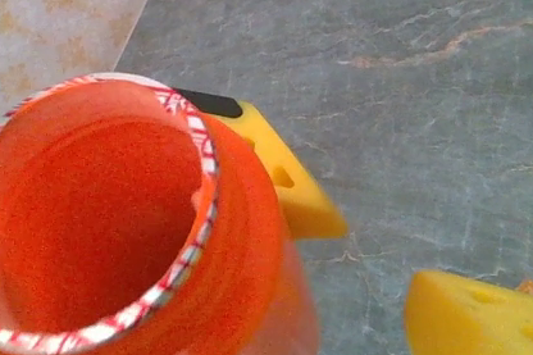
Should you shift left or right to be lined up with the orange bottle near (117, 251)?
It's left for the orange bottle near (117, 251).
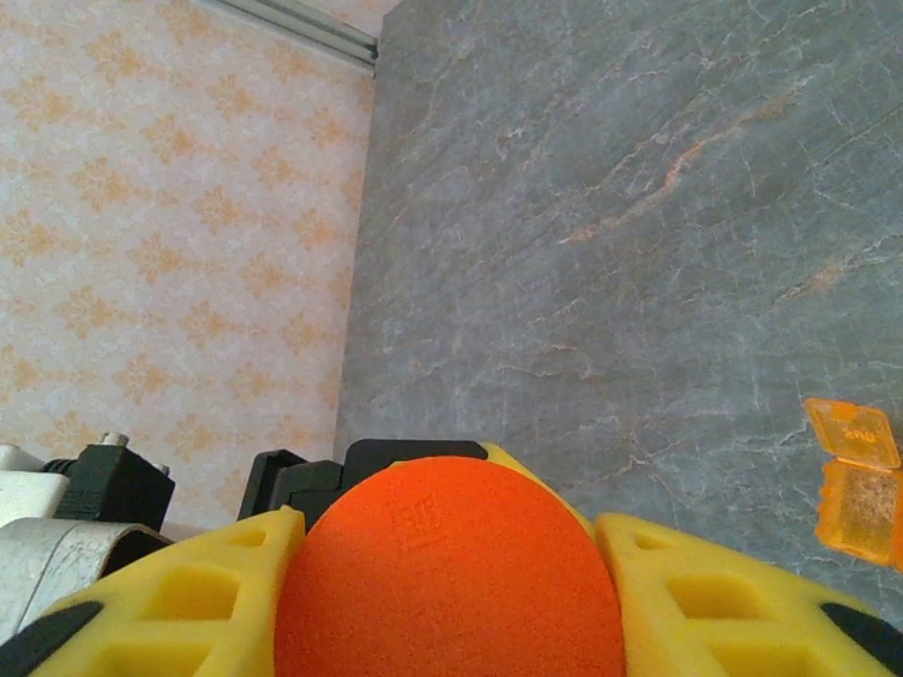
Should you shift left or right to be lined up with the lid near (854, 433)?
It's right for the lid near (854, 433).
